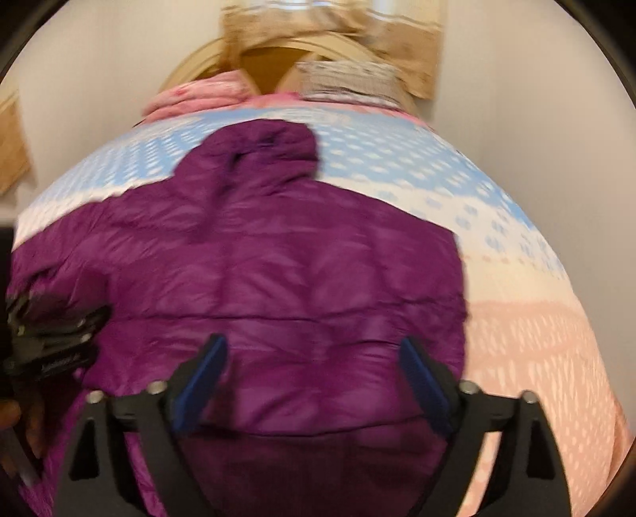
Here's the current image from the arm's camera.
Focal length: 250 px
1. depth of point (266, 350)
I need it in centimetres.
14 centimetres
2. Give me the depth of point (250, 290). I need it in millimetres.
172 millimetres
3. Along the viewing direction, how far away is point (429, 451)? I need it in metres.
0.09 metres
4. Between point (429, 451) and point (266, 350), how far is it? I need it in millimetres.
113 millimetres
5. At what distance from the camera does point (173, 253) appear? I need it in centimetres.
20 centimetres
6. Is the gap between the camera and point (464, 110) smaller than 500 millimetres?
no
